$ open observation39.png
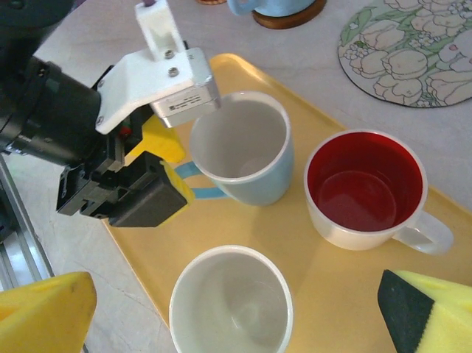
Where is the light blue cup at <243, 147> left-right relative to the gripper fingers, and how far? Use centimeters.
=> Right: 0.8 cm
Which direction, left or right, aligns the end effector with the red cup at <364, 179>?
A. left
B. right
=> B.
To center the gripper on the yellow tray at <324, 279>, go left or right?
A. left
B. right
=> B.
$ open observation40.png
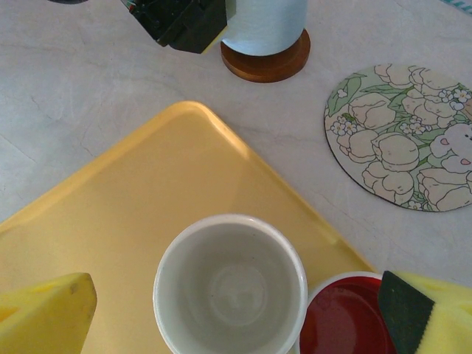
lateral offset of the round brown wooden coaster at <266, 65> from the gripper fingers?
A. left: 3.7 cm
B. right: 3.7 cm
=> B.
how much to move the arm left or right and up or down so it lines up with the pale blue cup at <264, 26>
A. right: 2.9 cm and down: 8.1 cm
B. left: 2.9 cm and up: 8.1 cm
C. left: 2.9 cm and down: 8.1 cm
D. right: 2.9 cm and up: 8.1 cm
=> D.
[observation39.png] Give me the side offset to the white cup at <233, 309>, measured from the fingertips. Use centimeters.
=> Left: 0.2 cm
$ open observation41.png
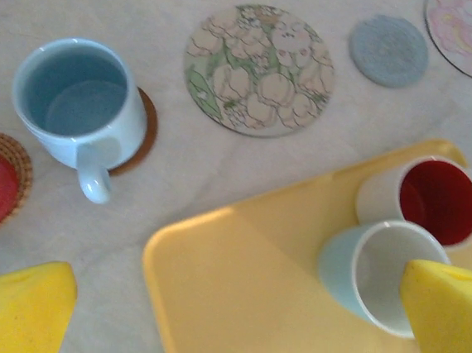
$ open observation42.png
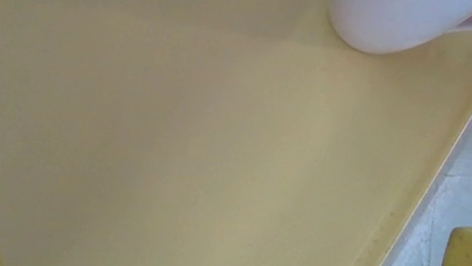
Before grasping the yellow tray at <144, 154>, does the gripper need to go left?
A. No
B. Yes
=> B.
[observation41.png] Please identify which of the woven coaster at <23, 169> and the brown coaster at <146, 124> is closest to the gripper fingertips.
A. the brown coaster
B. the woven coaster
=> A.
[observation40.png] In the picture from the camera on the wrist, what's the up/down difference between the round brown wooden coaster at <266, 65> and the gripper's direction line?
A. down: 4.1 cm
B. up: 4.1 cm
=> B.
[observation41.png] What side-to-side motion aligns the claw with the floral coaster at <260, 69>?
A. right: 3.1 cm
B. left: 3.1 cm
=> A.
